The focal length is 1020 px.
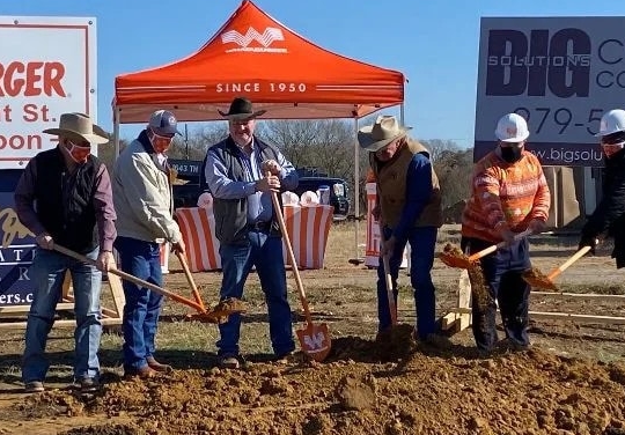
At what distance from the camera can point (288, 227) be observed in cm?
1464

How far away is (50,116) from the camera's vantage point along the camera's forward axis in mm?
9055

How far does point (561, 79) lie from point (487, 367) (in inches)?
142

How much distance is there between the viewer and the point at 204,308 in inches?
307

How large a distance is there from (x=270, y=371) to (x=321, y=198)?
19348 millimetres

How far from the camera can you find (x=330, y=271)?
48.5 ft

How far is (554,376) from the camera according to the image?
254 inches

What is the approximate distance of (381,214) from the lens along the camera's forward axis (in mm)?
7919

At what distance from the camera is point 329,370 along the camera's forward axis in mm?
6671

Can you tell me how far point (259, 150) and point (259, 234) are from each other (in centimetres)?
64

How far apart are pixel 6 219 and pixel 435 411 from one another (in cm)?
490

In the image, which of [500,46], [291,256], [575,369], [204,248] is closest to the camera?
[575,369]

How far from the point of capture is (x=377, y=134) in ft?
24.9

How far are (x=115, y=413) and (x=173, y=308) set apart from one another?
15.5 feet

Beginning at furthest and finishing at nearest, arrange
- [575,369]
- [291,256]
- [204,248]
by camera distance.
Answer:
[204,248] → [291,256] → [575,369]

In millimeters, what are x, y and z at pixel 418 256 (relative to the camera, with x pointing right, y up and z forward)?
(792, -289, 7669)

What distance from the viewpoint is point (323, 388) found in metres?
6.28

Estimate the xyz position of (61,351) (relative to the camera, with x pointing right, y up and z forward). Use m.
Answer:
(-2.13, -1.13, 8.68)

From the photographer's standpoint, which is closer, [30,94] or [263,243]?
[263,243]

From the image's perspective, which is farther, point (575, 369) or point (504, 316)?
point (504, 316)

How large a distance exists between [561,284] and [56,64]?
707 cm

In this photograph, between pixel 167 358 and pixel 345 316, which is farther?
pixel 345 316

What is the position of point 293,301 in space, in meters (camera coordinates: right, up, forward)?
(-0.22, -0.95, 11.57)
